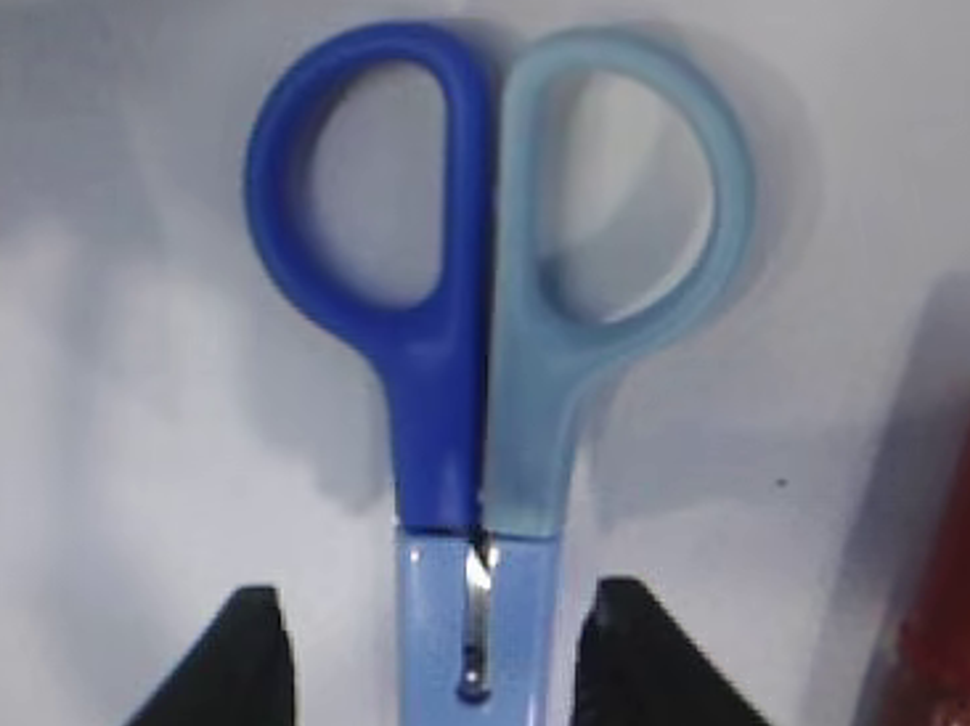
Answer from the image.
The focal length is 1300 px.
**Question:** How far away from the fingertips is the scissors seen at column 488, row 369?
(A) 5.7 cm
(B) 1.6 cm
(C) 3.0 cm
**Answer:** C

